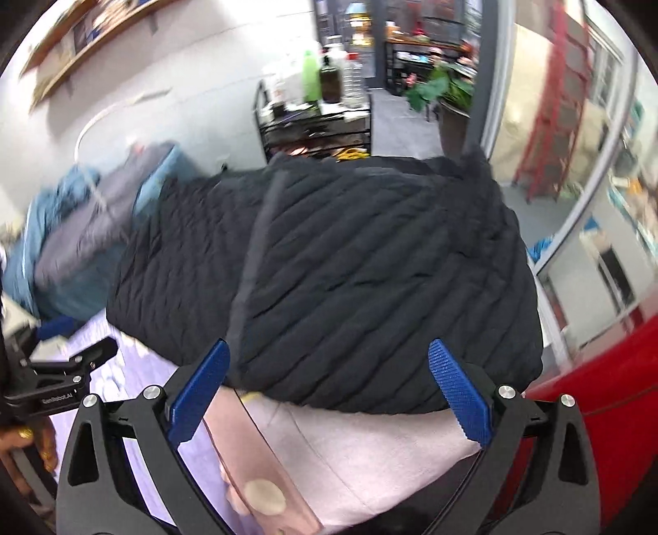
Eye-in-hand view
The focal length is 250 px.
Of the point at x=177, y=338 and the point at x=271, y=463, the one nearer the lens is the point at x=177, y=338.
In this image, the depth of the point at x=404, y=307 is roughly 18.5 cm.
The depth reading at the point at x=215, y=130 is 112.1 cm.
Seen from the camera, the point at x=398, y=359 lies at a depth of 16.7 cm.
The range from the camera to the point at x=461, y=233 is 20.8 cm.
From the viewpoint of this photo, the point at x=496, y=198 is 19.0 cm away.
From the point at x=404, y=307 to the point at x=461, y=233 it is 9.1 cm.
